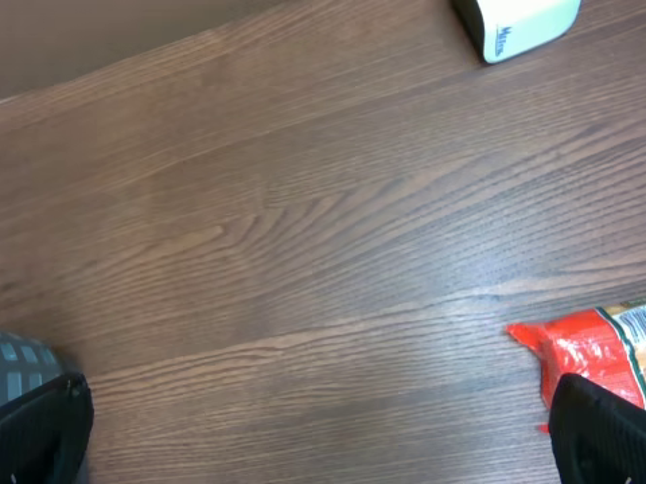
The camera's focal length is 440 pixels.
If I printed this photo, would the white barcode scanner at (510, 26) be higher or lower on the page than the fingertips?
The white barcode scanner at (510, 26) is higher in the photo.
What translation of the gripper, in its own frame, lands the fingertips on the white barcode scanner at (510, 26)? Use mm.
Using the gripper's own axes, the move from the fingertips to the white barcode scanner at (510, 26) is 176 millimetres to the right, 76 millimetres up and 366 millimetres forward.
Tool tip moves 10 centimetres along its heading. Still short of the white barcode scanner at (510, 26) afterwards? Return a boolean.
True
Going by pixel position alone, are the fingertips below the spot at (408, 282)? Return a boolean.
True.
